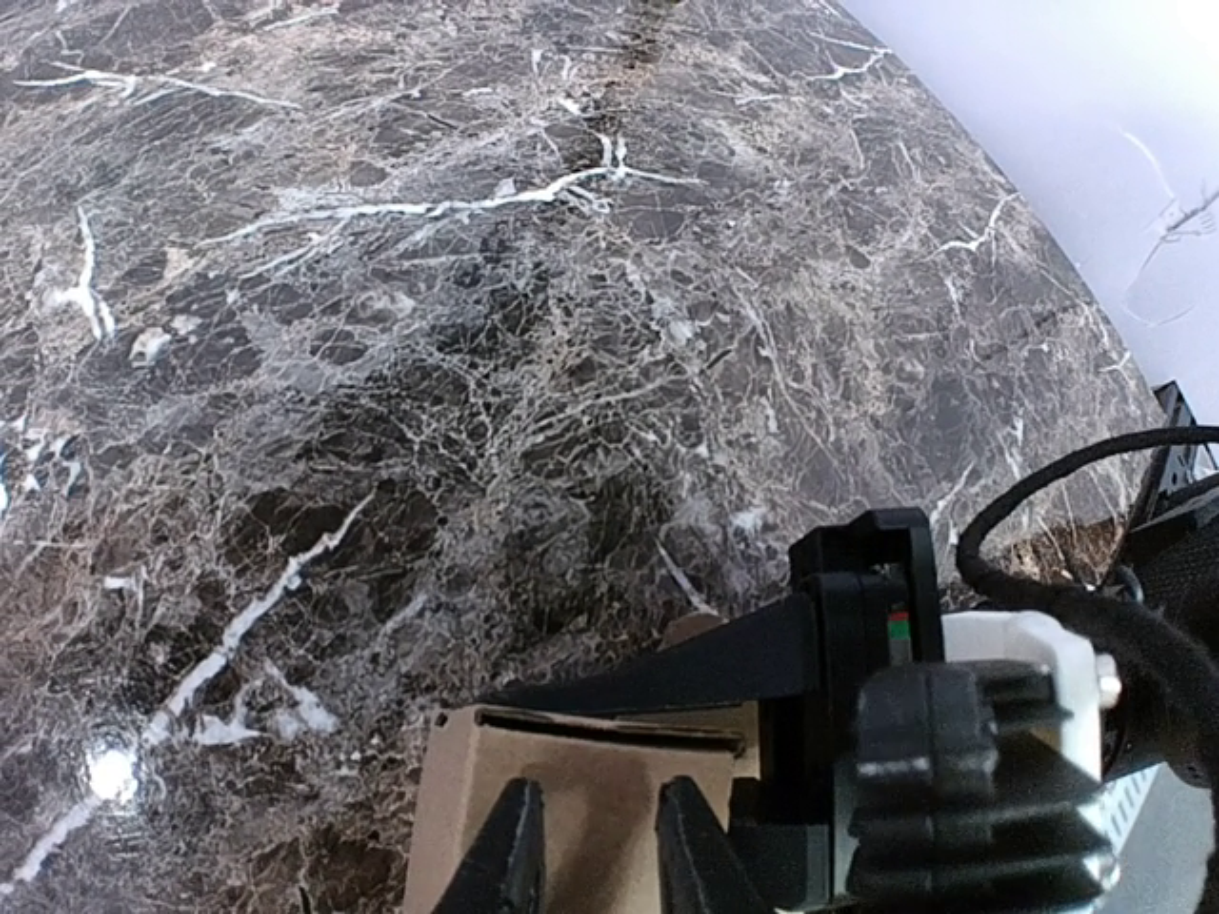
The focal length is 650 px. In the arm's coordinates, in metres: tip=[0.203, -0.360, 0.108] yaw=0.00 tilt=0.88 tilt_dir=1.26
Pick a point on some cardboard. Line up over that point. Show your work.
Cardboard: pixel (602, 772)
Where the gripper would land: (591, 800)
Error right in the image ~ 0.002 m
Error up in the image ~ 0.004 m
Image right, in the arm's axes = (cos(yaw), sin(yaw)) = (cos(0.00), sin(0.00)) = (1.000, 0.000)
Image up, in the arm's axes = (-sin(yaw), cos(yaw)) = (0.000, 1.000)
Move = error right * image right + error up * image up = 0.002 * (1.000, 0.000) + 0.004 * (0.000, 1.000) = (0.002, 0.004) m
Target = tip + move = (0.203, -0.360) + (0.002, 0.004) = (0.205, -0.356) m
Length of the move = sqrt(0.002**2 + 0.004**2) = 0.004 m
Already lined up (within 0.02 m)? 0.004 < 0.02, so yes
